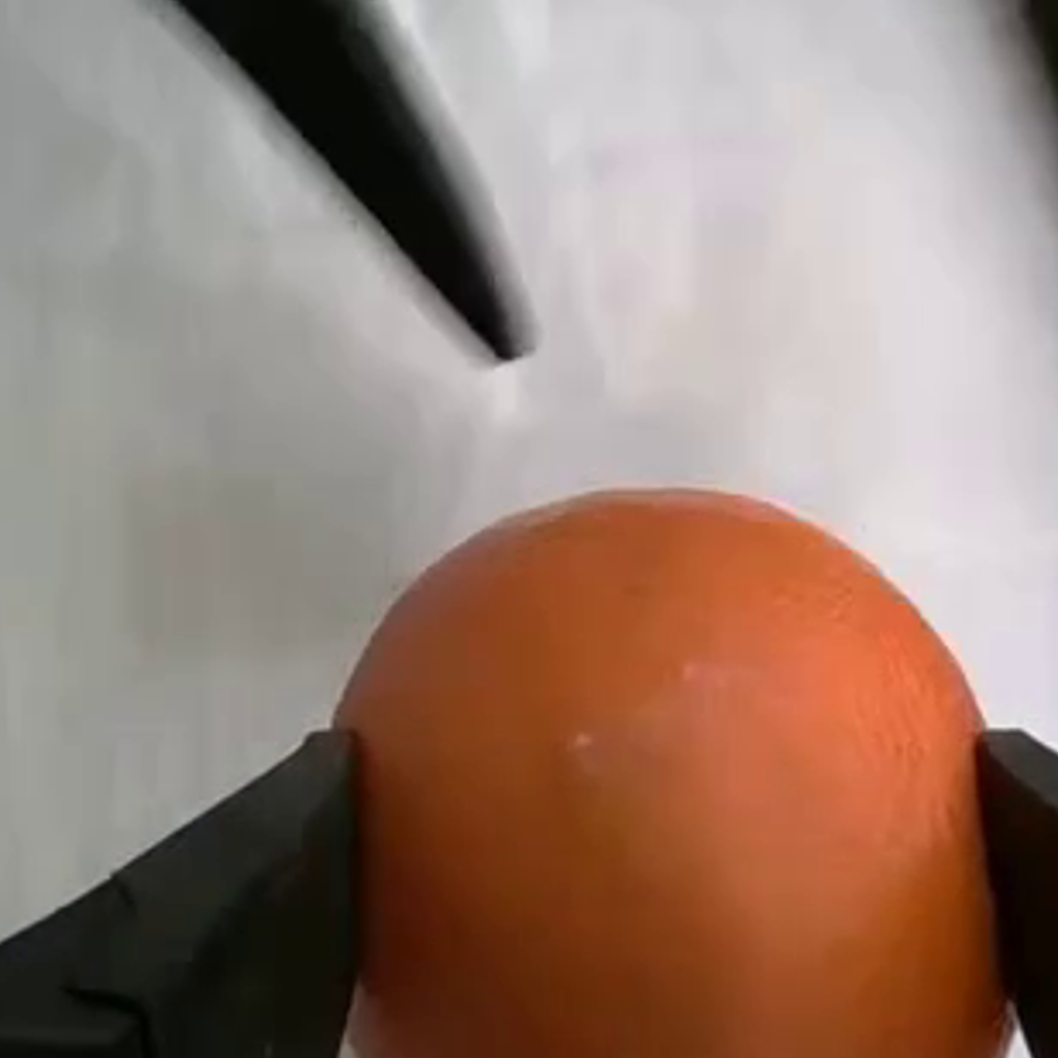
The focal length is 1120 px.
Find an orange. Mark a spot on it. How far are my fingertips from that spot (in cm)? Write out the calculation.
Where the fingertips would meet: pixel (676, 785), depth ~ 10.9 cm
Orange: pixel (681, 1018), depth ~ 8.5 cm
Forward = object depth - fingertip depth = 8.5 - 10.9 = -2.4 cm
Right of the fingertips ~ -0.2 cm
Down from the fingertips ~ 1.4 cm
Total distance = sqrt(forward**2 + right**2 + down**2) = sqrt((-2.4)**2 + (-0.2)**2 + 1.4**2) = 2.8 cm
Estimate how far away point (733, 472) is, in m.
0.21
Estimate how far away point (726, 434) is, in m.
0.21
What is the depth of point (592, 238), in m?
0.22
